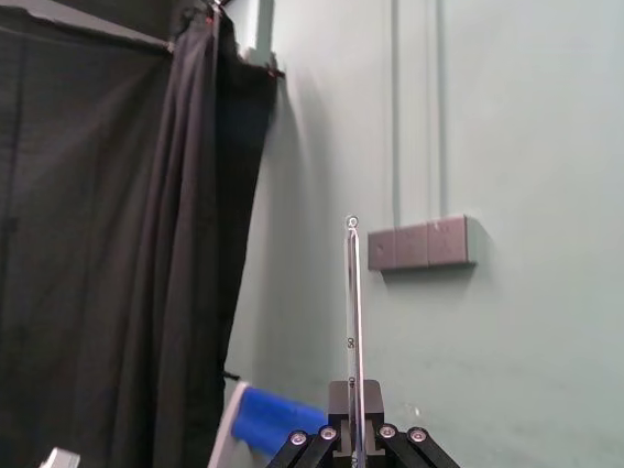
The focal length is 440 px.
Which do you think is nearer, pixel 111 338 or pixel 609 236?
pixel 609 236

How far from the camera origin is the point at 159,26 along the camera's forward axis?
2619mm

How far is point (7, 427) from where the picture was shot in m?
1.08

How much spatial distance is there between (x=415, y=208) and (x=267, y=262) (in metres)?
0.63

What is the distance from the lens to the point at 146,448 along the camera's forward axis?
40.37 inches

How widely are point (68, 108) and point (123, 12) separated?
1659 mm

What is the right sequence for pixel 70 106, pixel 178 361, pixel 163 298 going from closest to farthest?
pixel 178 361 < pixel 163 298 < pixel 70 106

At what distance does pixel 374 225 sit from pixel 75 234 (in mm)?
813

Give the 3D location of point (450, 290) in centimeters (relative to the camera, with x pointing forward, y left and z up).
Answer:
(83.2, -26.9, -10.9)

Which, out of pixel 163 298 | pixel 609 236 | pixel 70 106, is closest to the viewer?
pixel 609 236

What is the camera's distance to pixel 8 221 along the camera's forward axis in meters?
1.14

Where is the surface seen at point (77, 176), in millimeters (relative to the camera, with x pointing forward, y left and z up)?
(1220, 650, 159)

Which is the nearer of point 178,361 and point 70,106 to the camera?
point 178,361

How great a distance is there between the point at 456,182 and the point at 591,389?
428 millimetres

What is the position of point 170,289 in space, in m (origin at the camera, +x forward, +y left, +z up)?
(1.028, 0.333, -0.130)

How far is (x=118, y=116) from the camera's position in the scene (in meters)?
1.29

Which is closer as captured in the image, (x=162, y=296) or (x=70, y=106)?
(x=162, y=296)

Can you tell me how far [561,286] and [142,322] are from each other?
36.41 inches

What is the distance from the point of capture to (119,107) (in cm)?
129.7

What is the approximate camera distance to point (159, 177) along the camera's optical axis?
1.19 m

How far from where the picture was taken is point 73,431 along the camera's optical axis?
1.10 meters

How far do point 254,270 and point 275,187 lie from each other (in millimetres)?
290

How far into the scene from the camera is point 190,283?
40.66 inches
